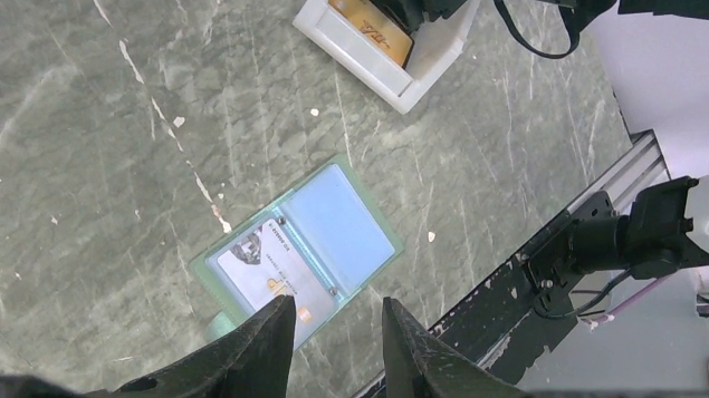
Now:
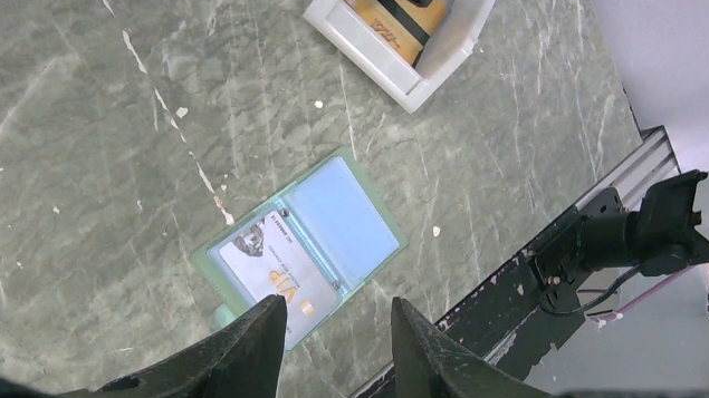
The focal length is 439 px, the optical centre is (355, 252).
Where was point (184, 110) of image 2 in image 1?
[181, 120]
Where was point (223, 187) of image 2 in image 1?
[221, 196]
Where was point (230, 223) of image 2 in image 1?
[228, 231]
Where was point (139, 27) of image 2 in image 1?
[135, 37]
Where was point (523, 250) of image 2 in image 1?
[516, 254]
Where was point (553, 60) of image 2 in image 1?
[544, 66]
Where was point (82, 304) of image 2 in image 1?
[80, 315]
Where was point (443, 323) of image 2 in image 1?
[439, 328]
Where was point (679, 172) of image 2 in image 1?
[669, 176]
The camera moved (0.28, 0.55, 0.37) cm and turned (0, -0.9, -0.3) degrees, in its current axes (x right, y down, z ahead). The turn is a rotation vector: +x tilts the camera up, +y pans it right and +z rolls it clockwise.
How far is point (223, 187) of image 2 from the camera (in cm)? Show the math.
Same point in image 1: (221, 196)
Lens distortion: small
Corrected for the turn = (221, 196) rotated by (0, 0.9, 0.3) degrees = (229, 196)
Parallax in y = 196 - 187 = 9 px, too small to triangulate
Depth ≈ 32.3 cm
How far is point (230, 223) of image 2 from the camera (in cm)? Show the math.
Same point in image 1: (228, 231)
Lens distortion: small
Corrected for the turn = (228, 231) rotated by (0, 0.9, 0.3) degrees = (236, 230)
Parallax in y = 230 - 223 = 7 px, too small to triangulate
Depth ≈ 32.3 cm
